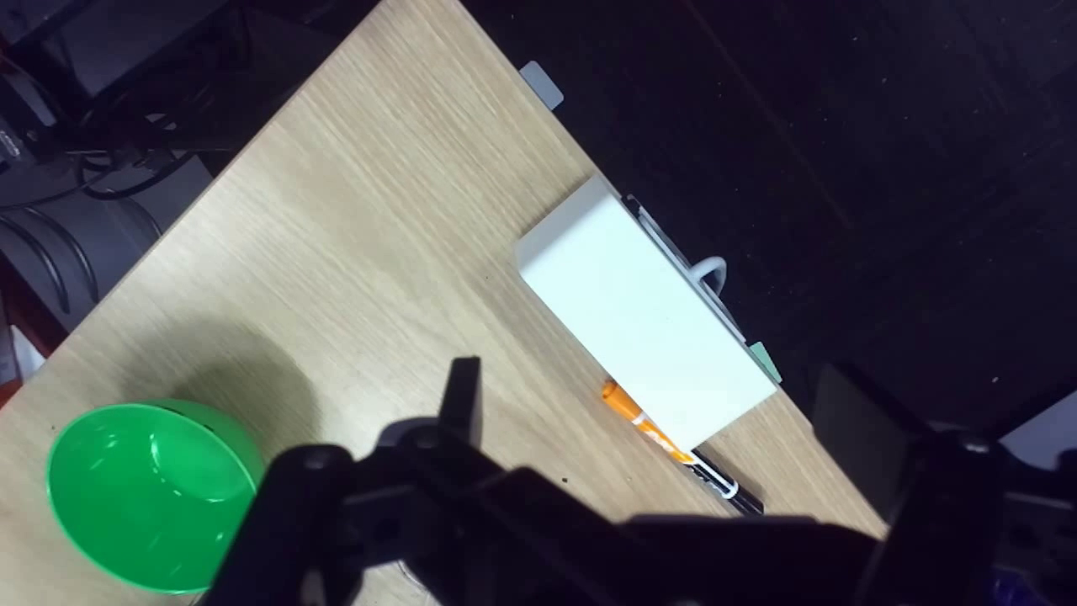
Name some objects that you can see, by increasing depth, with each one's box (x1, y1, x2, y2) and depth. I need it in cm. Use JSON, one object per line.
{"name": "orange marker", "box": [602, 380, 764, 516], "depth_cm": 44.3}
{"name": "green bowl", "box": [46, 399, 264, 593], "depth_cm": 49.9}

